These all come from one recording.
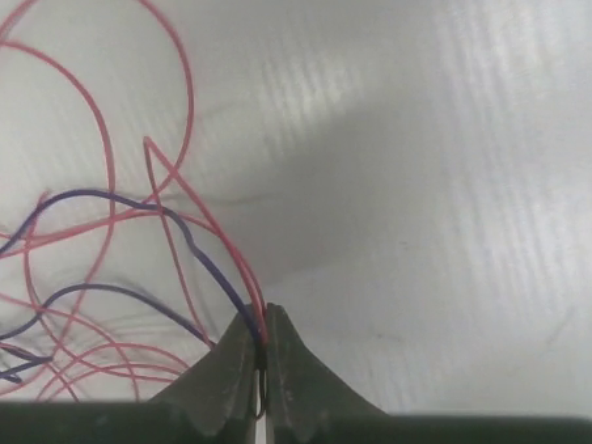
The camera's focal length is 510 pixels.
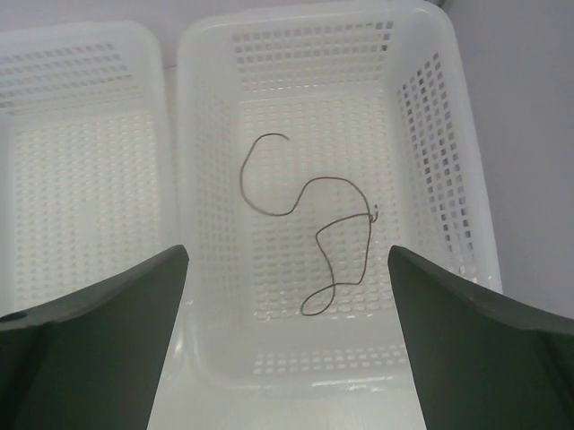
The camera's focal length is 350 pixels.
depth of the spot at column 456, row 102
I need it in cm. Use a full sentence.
From the lens, the spot at column 456, row 102 is about 34.2 cm away.
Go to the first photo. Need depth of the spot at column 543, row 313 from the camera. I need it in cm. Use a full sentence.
The depth of the spot at column 543, row 313 is 15.2 cm.
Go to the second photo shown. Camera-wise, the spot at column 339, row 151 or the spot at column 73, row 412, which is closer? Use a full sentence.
The spot at column 339, row 151 and the spot at column 73, row 412 differ in depth, and the closer of them is the spot at column 73, row 412.
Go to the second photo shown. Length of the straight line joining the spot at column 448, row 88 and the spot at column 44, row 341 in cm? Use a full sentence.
Measured in 3D, the distance from the spot at column 448, row 88 to the spot at column 44, row 341 is 38.1 cm.
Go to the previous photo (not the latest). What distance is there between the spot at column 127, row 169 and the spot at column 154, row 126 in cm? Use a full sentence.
As the crow flies, the spot at column 127, row 169 to the spot at column 154, row 126 is 1.7 cm.
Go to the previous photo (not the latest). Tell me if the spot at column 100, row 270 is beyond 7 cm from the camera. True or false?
True.
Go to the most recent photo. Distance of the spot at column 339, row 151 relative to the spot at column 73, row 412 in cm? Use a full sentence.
The Euclidean distance from the spot at column 73, row 412 to the spot at column 339, row 151 measures 40.5 cm.
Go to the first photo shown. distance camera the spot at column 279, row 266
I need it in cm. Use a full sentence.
Looking through the camera, the spot at column 279, row 266 is about 16.1 cm away.
